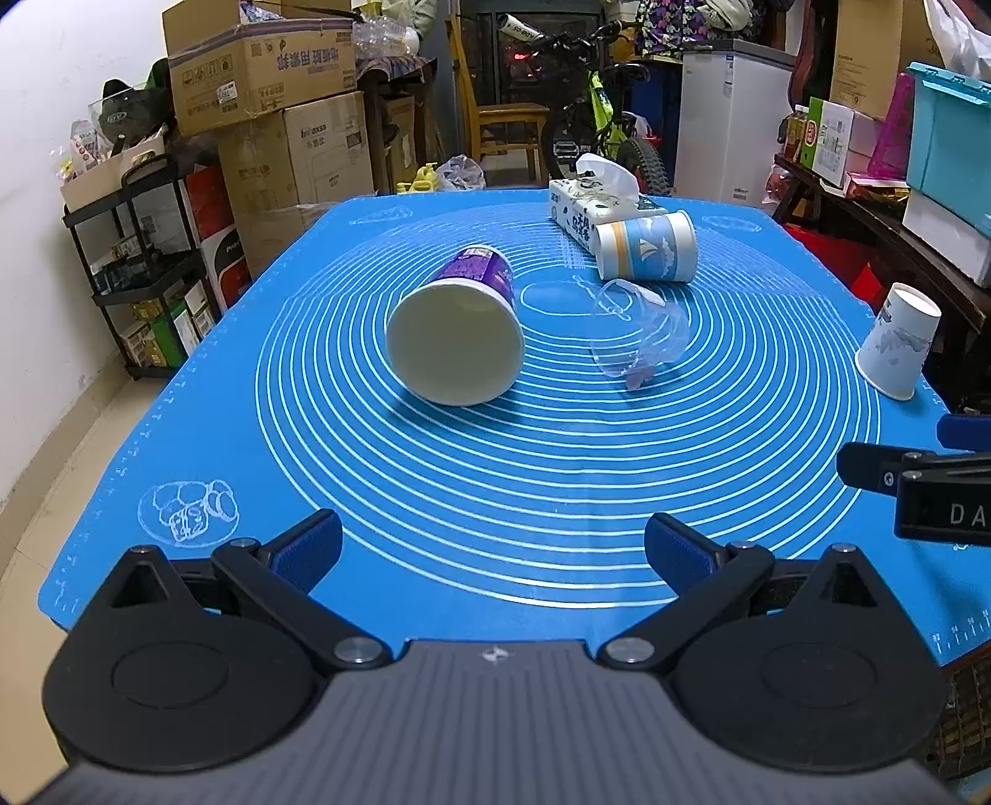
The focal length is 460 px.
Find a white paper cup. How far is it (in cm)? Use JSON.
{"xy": [452, 334], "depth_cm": 26.2}
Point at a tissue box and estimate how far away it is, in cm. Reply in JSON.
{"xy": [583, 202], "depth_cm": 44.4}
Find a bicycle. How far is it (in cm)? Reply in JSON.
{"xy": [607, 132], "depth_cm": 110.3}
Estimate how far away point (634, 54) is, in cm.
180.0
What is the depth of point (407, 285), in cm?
42.1
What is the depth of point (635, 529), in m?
0.217
